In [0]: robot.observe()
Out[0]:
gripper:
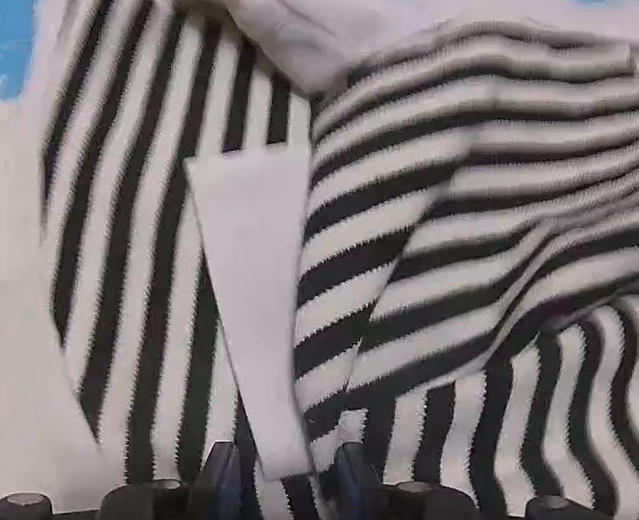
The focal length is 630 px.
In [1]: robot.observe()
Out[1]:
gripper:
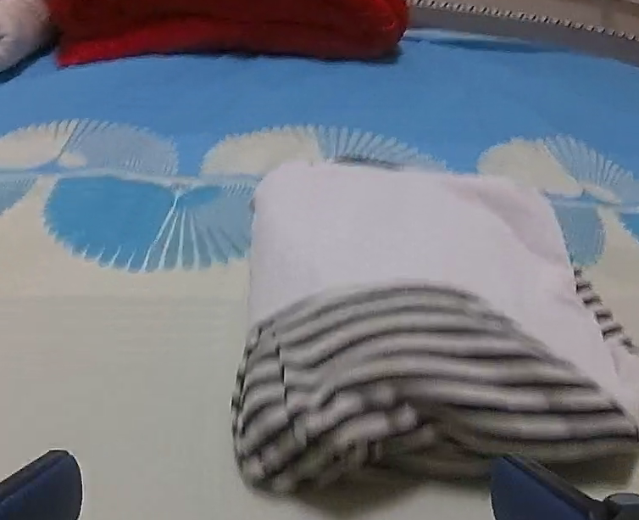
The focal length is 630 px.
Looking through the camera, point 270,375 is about 339 mm away.
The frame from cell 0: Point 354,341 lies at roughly 178 mm from the camera.
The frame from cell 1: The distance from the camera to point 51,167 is 651 mm.
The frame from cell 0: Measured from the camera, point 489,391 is 180 mm away.
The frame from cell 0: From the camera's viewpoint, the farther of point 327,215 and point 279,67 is point 279,67.
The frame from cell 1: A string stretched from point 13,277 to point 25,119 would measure 377 mm.
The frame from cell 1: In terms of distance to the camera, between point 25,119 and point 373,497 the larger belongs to point 25,119.
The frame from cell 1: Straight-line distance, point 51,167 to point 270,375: 446 mm.
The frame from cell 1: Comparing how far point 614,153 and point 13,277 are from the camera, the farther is point 614,153.
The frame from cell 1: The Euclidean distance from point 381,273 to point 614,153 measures 574 mm.
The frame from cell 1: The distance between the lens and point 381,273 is 377 mm.
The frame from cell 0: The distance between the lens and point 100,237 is 204 mm.
